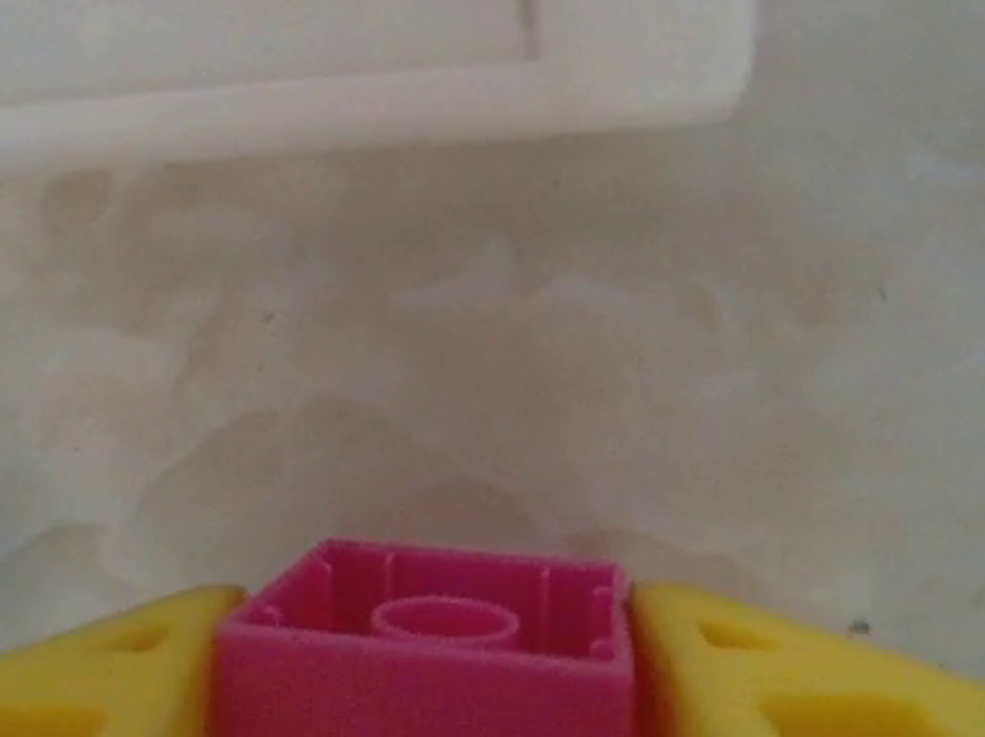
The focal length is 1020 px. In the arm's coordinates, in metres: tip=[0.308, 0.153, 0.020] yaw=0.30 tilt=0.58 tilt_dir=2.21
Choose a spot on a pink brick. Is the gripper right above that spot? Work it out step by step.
Pink brick: at (424, 694)
Going straight down, the gripper lands at: (435, 636)
Error right in the picture ~ 0.003 m
Error up in the picture ~ 0.001 m
Picture right, in the arm's axes = (cos(yaw), sin(yaw)) = (cos(0.30), sin(0.30)) = (0.955, 0.296)
Picture up, in the arm's axes = (-sin(yaw), cos(yaw)) = (-0.296, 0.955)
Move = error right * picture right + error up * picture up = 0.003 * (0.955, 0.296) + 0.001 * (-0.296, 0.955) = (0.003, 0.002) m
Target = tip + move = (0.308, 0.153) + (0.003, 0.002) = (0.311, 0.155) m
Distance to move = sqrt(0.003**2 + 0.002**2) = 0.004 m
Lined up (within 0.02 m)? 0.004 < 0.02, so yes
